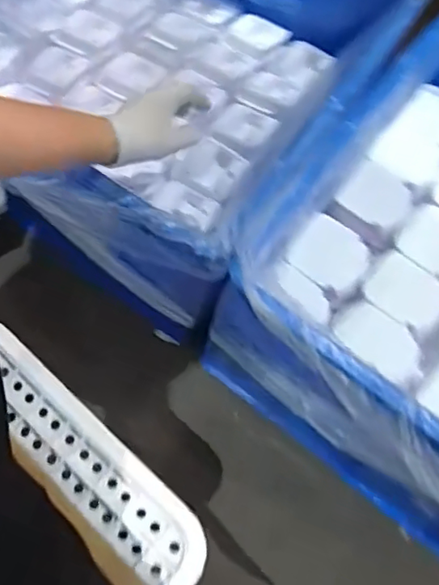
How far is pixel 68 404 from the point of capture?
60.4cm

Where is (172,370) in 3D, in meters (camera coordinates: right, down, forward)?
(-0.080, 0.126, 0.939)

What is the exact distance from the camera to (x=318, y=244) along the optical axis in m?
0.75

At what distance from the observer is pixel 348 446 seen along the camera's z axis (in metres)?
0.66

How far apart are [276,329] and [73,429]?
0.783 ft

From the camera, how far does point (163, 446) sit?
91.2 centimetres

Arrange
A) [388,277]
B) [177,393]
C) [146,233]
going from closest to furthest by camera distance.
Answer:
[146,233]
[388,277]
[177,393]

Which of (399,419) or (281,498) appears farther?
(281,498)

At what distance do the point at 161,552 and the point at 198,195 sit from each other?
0.45 meters

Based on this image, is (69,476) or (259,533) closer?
(69,476)

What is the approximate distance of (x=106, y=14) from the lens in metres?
0.89

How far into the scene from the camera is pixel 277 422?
89.5cm

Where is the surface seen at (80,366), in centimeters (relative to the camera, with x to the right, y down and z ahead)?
(-23.5, 12.3, 94.2)

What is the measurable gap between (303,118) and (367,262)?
0.21 meters

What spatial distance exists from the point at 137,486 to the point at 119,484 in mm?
19

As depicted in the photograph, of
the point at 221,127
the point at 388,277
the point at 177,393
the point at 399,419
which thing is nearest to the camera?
the point at 399,419

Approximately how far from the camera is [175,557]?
0.57 metres

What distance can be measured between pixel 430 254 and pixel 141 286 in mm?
390

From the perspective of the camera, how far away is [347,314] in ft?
2.45

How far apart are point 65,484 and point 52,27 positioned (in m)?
0.71

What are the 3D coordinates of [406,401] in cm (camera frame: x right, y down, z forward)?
(17.4, 10.2, 57.0)

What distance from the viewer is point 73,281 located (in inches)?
37.22
